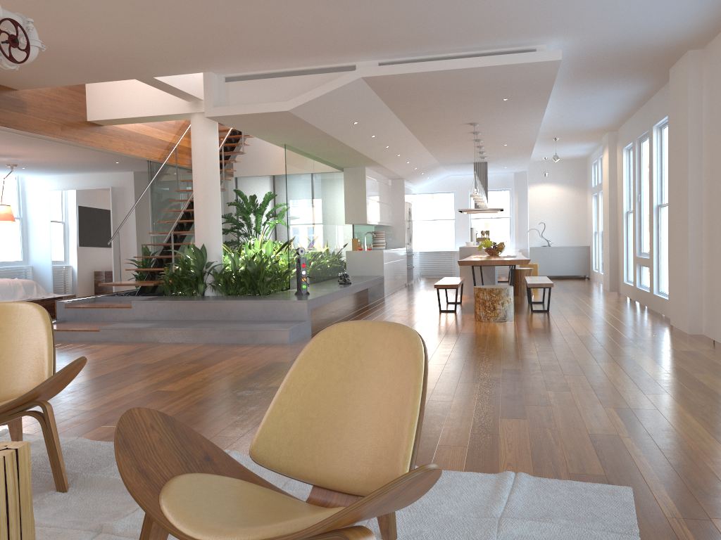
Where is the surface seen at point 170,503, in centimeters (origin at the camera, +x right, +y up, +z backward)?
(-45, -55, -147)

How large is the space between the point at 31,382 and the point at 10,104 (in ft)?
16.0

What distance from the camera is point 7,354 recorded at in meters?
2.94

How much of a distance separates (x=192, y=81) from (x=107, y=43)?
1920 millimetres

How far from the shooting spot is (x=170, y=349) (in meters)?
5.94

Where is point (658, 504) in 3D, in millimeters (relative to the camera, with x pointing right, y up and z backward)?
(1090, -858, -2282)

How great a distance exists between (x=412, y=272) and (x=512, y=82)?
8143 millimetres

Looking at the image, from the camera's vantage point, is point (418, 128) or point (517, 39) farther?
point (418, 128)

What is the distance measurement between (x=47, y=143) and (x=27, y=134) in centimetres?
99

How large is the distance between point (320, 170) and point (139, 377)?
5490 millimetres

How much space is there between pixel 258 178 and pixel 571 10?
26.4 ft

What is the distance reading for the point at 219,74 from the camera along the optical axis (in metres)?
6.30

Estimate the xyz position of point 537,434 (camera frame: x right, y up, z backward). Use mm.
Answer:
(883, -823, -3112)

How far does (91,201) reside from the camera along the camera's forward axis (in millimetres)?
11410

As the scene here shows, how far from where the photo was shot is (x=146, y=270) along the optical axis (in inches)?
329

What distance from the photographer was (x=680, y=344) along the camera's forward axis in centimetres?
552

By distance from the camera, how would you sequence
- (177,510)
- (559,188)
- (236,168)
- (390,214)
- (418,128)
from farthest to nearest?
1. (559,188)
2. (390,214)
3. (236,168)
4. (418,128)
5. (177,510)

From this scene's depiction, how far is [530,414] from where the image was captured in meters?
3.47

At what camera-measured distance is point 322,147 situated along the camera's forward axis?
27.7 feet

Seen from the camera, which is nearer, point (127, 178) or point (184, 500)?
point (184, 500)

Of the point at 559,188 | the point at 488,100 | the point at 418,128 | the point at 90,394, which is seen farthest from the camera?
the point at 559,188

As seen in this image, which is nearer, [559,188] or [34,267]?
[34,267]

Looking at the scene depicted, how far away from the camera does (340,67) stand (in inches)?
239
